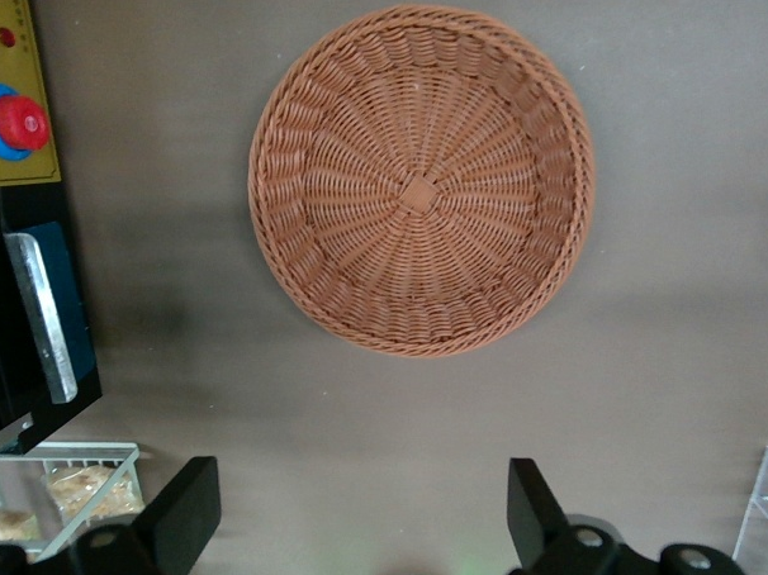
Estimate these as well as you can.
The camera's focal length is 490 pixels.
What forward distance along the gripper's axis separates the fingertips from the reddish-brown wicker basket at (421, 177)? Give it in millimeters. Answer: 314 millimeters
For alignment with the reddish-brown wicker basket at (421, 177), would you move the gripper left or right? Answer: right
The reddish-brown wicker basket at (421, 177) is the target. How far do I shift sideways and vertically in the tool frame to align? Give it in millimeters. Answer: right by 30 millimeters; up by 122 millimeters
